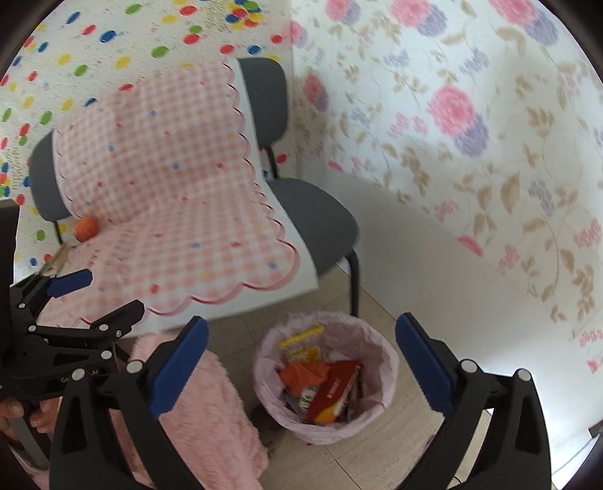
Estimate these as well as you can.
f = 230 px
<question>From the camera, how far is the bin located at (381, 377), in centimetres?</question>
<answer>37.1</answer>
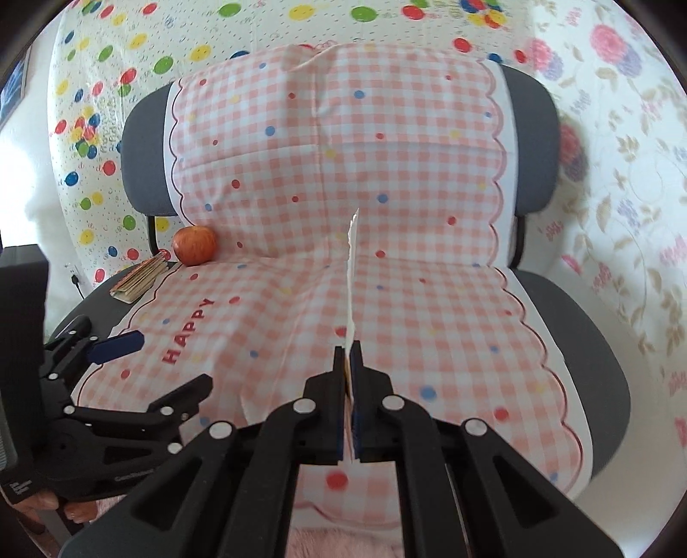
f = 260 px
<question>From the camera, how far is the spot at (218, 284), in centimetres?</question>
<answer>34.7</answer>
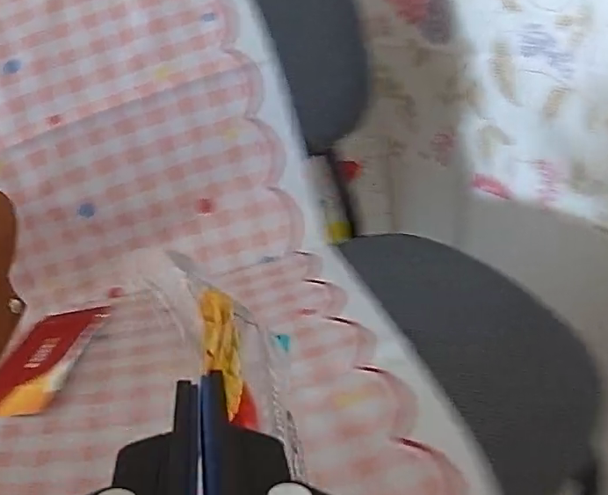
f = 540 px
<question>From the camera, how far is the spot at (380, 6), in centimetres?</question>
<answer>75.2</answer>
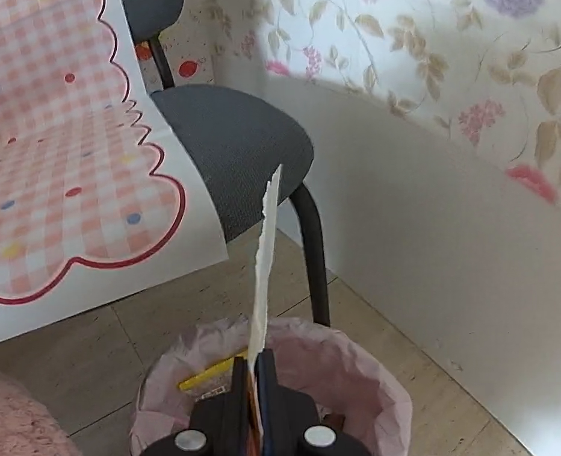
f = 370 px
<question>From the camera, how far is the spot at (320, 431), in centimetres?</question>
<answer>7.0</answer>
